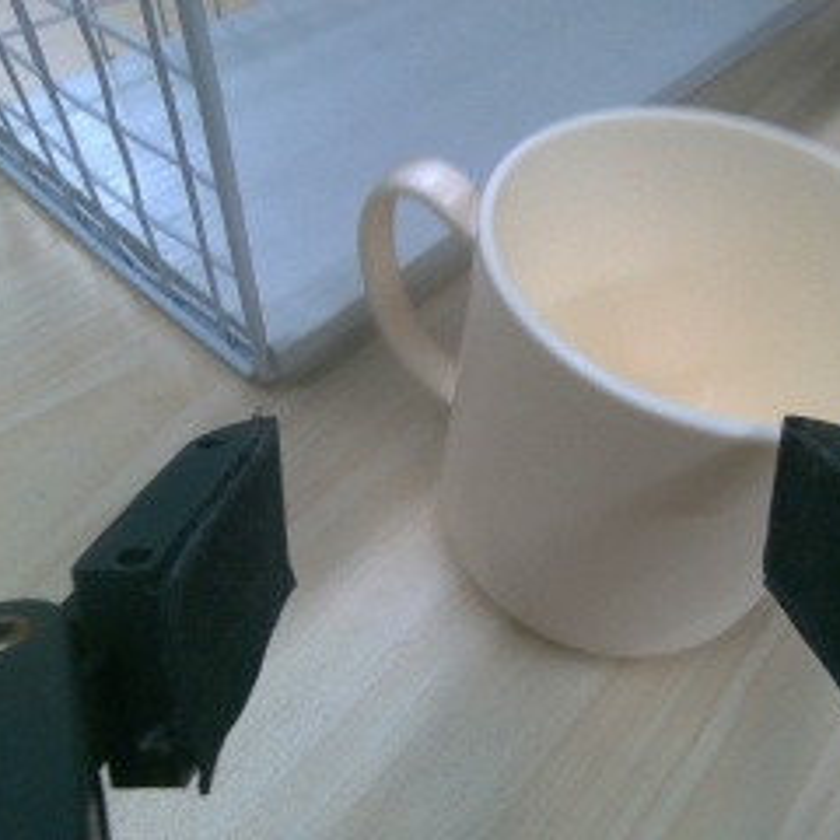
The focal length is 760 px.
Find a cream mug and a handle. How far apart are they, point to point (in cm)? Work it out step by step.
Cream mug: at (715, 285), depth ≈ 17.8 cm
Handle: at (428, 183), depth ≈ 15.1 cm
Difference in the image plane ≈ 6.8 cm
Depth difference = 17.8 − 15.1 = 2.7 cm
Total distance = √(difference in the image plane² + depth difference²) = √(6.8² + 2.7²) = 7.3 cm
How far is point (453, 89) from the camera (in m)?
0.284
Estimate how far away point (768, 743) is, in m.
0.168
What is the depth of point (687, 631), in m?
0.166
